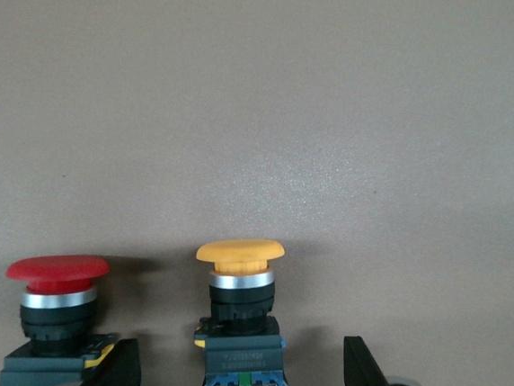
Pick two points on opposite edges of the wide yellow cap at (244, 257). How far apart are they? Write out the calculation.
Actual span: about 3.7 cm
Opposite edges: (197, 257), (277, 257)
Apparent span = 277 - 197 = 80 px
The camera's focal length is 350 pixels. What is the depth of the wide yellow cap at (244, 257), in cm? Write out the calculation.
Depth = focal length * actual span / apparent span = 350 * 3.7 / 80 = 16.2 cm
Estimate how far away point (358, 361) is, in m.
0.127
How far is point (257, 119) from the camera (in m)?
0.183
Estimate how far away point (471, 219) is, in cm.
19.1
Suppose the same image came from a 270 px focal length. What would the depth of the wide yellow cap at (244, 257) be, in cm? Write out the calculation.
Depth = focal length * actual span / apparent span = 270 * 3.7 / 80 = 12.5 cm
